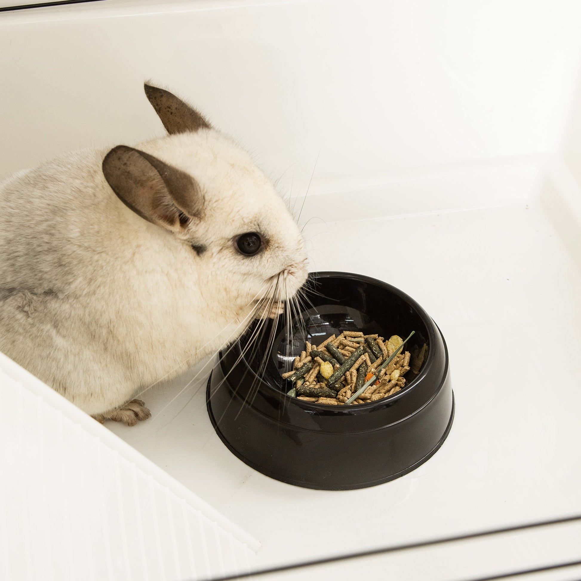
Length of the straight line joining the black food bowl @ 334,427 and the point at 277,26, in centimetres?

26.7 centimetres

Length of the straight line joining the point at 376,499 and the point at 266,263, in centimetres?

13.3 centimetres

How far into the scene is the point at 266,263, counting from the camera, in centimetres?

48.7 centimetres

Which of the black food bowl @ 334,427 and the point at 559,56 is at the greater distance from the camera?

The point at 559,56

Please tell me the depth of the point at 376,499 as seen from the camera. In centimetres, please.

50.2 centimetres

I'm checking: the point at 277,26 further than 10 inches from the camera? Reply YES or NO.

YES

